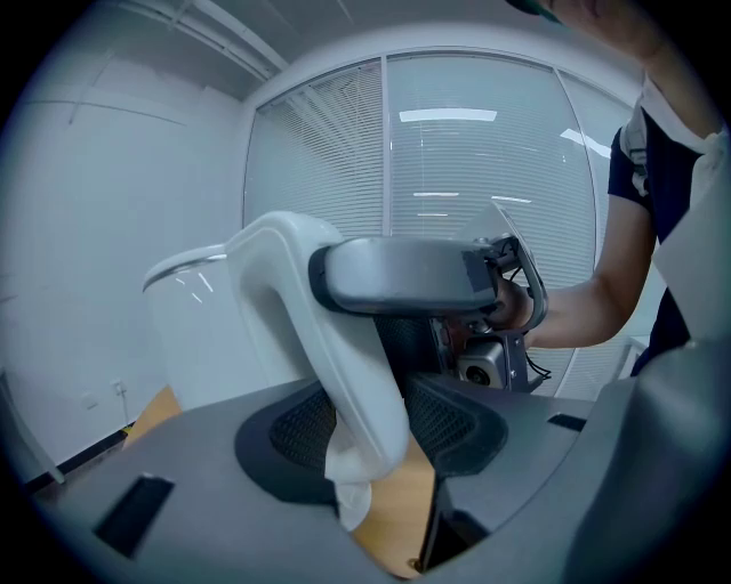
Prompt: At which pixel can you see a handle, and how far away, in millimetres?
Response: (356, 394), 67 mm

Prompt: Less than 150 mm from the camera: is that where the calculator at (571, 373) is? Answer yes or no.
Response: I don't see any calculator in this image.

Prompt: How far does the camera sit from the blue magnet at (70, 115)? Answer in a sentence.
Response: I don't see any blue magnet in this image.

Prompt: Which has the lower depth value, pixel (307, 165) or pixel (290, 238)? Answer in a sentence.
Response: Between pixel (307, 165) and pixel (290, 238), the one more in the foreground is pixel (290, 238).

